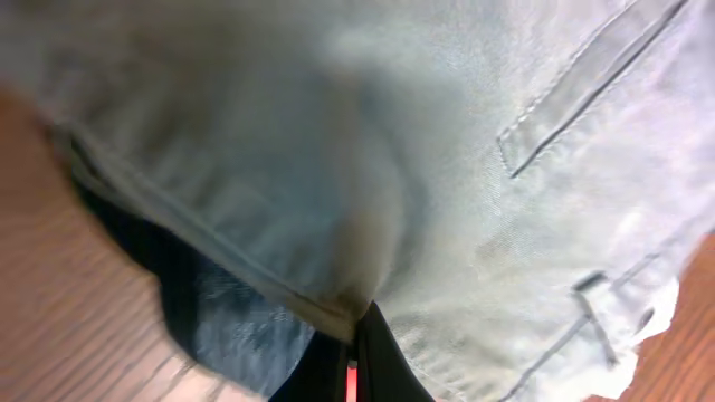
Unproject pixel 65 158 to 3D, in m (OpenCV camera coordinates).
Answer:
(-0.106, -0.015, 0.132)

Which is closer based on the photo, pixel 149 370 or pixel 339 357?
pixel 339 357

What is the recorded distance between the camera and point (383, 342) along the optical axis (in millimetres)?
74

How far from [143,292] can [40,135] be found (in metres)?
0.068

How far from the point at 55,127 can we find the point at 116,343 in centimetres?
8.5

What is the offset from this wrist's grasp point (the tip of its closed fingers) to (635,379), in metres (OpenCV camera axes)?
(0.193, 0.089, 0.152)

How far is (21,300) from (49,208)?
3.5 cm

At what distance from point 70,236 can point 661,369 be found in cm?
36.2

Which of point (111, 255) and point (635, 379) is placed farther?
point (635, 379)

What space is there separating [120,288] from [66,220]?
3.2cm

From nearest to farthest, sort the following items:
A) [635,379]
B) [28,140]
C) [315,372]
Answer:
[315,372] → [28,140] → [635,379]

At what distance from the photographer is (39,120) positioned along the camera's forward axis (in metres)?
0.128

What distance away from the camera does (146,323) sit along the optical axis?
0.144 metres

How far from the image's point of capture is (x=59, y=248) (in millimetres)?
133

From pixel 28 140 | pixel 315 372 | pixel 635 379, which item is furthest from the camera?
pixel 635 379

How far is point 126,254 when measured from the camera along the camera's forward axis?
140 millimetres

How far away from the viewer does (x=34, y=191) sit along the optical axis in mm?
129

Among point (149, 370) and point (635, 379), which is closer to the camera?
point (149, 370)

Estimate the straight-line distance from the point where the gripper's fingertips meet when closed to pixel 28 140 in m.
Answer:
0.133

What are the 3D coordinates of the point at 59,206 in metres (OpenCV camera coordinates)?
(-0.108, 0.002, 0.132)

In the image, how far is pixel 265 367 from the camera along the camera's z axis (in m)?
0.108

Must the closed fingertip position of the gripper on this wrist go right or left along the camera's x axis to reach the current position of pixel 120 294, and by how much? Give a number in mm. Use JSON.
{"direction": "left", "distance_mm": 91}

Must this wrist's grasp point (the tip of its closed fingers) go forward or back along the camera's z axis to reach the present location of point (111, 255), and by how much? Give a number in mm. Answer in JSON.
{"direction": "forward", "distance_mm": 44}

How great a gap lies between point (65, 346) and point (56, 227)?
4.6 cm

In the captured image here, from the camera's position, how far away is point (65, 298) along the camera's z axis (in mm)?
135

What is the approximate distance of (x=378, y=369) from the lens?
6.5cm

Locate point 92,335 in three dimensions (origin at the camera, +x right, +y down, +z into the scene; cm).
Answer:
(-10.1, 5.3, 13.9)
